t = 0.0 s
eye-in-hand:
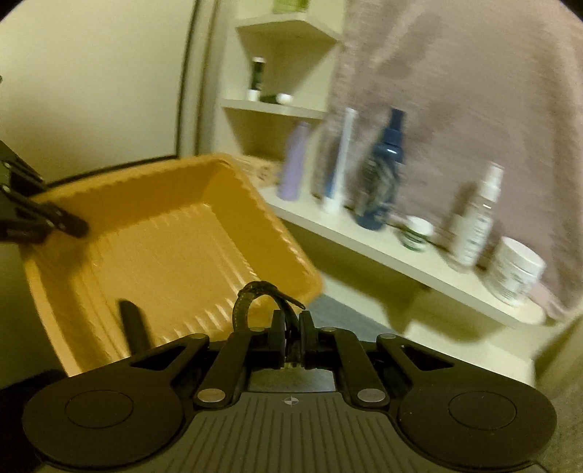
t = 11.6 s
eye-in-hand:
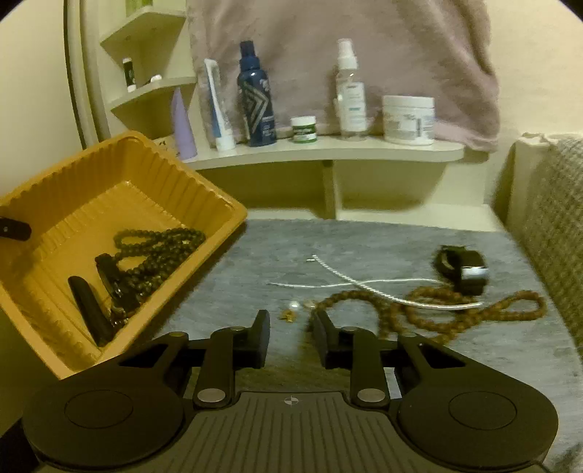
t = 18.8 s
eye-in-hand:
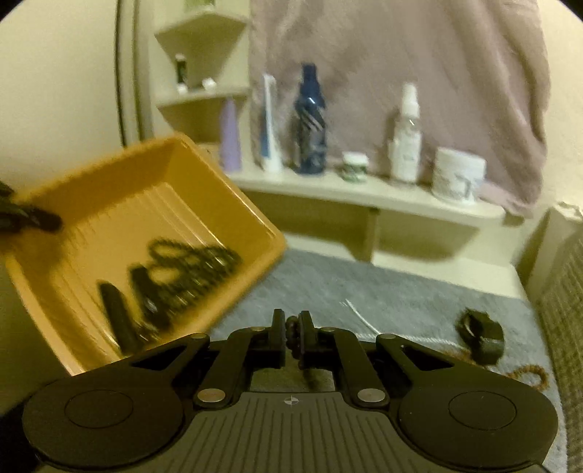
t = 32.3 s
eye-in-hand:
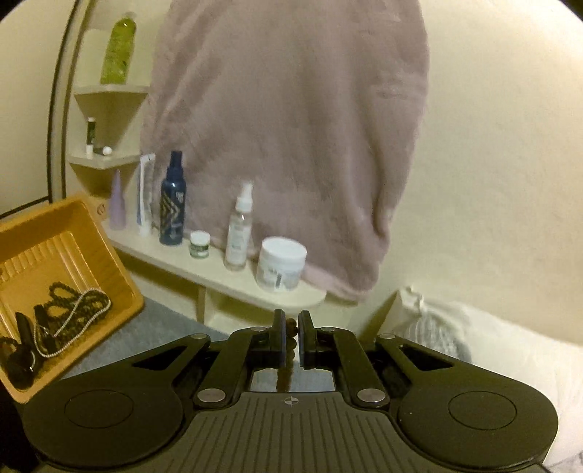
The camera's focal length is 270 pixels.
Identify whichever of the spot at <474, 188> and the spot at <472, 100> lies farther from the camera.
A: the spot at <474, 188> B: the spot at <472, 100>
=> A
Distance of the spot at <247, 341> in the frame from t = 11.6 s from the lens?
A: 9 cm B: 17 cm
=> A
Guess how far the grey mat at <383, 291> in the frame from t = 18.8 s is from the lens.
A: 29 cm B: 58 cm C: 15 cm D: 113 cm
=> A
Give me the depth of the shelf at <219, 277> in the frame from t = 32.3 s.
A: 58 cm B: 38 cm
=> B
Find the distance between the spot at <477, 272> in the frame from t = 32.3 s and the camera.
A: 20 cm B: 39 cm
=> B
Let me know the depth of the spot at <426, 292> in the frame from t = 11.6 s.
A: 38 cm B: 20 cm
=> B
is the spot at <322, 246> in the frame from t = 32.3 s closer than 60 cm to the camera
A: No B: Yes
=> B
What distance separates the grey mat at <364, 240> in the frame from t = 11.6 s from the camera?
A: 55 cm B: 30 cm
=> B
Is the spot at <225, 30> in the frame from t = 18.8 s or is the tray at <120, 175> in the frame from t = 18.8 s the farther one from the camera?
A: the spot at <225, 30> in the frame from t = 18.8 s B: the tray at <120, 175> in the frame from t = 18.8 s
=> A
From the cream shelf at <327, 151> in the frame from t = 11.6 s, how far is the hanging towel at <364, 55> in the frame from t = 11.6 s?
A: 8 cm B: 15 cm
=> B
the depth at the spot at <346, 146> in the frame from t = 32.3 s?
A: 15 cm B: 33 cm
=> B
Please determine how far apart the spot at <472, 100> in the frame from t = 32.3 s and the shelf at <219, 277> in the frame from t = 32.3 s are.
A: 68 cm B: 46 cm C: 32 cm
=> B
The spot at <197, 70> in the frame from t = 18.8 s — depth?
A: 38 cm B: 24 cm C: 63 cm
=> A
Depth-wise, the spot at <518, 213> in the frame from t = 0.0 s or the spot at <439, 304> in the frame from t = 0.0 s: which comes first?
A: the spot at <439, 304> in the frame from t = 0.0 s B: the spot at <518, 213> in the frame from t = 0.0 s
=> B
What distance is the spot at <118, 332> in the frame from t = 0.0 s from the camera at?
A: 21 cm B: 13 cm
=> A
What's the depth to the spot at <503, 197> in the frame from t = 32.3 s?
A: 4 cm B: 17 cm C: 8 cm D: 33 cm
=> D
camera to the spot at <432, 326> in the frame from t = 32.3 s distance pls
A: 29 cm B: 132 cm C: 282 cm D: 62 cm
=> A
